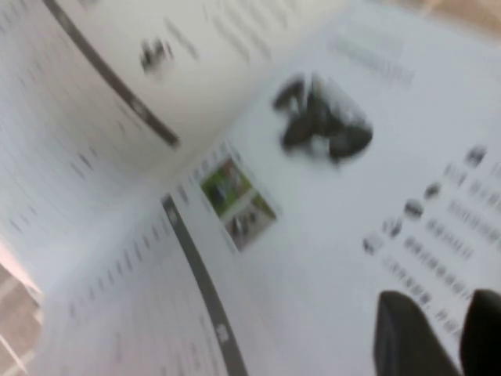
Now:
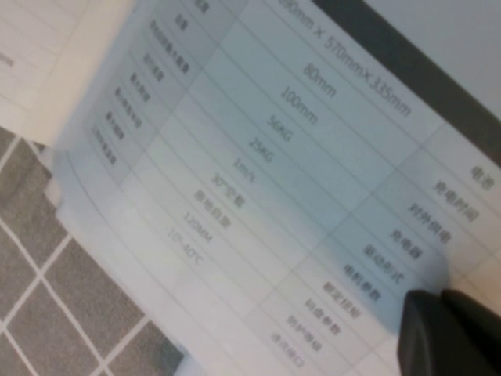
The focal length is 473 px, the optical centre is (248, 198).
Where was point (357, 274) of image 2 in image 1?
out of view
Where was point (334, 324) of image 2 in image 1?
out of view
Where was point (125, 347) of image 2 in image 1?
out of view
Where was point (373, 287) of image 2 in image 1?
out of view
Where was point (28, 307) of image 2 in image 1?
out of view
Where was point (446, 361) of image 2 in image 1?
on the gripper
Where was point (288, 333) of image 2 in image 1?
out of view
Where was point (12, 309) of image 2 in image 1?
out of view
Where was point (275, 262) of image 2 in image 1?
out of view
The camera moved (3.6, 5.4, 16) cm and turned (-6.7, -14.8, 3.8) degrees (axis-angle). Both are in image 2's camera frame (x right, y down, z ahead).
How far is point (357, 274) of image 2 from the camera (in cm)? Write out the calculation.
Same point in image 1: out of view, so can't triangulate
Estimated depth ≈ 12.9 cm
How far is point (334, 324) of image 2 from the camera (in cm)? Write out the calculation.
Same point in image 1: out of view, so can't triangulate
Estimated depth ≈ 13.3 cm
